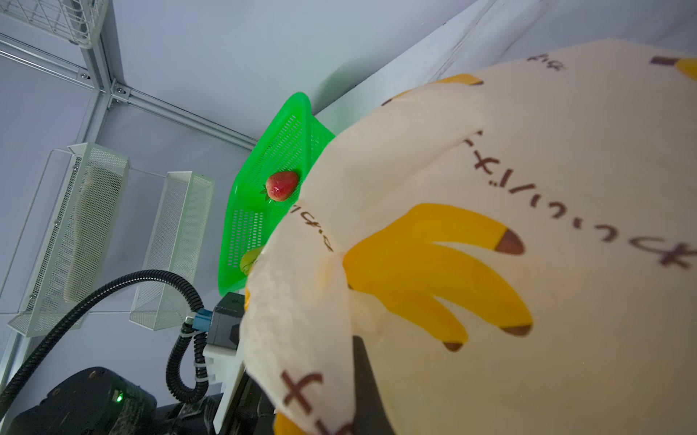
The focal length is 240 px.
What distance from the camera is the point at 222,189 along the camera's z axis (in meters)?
0.735

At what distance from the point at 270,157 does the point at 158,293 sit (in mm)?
430

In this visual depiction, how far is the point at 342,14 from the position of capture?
0.342 m

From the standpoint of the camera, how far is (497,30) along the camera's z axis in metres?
0.251

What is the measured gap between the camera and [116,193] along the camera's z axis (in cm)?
49.9

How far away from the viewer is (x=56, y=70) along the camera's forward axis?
20.83 inches

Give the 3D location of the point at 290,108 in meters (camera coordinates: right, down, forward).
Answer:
(-0.087, -0.157, 0.400)

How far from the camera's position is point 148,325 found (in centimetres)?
50.4

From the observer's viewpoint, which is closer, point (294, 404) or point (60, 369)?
point (294, 404)

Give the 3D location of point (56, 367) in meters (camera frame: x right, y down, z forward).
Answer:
(-0.598, 0.307, 0.508)

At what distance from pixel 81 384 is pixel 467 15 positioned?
47.5 cm

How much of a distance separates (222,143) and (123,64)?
0.876 feet

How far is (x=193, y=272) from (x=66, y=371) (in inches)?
12.01

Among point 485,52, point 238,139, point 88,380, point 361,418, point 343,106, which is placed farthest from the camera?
point 238,139

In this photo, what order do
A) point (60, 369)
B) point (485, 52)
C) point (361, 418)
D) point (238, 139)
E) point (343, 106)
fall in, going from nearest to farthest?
point (361, 418)
point (485, 52)
point (343, 106)
point (60, 369)
point (238, 139)

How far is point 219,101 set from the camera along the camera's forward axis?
0.600 metres

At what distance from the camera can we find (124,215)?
58.5 centimetres

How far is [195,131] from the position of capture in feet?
2.303

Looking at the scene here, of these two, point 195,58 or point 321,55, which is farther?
point 195,58

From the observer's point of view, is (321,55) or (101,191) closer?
(321,55)

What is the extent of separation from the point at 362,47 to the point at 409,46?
2.90 inches

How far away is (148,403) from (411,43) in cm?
48.8

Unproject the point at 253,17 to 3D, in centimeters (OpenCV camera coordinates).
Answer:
(-13.6, -27.3, 36.9)
